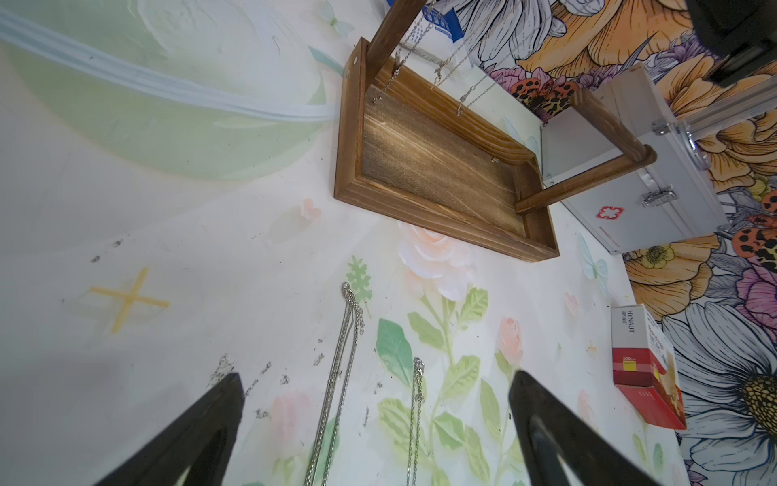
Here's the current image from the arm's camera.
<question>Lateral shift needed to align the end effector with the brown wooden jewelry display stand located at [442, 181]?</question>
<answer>7.3 cm to the right.</answer>
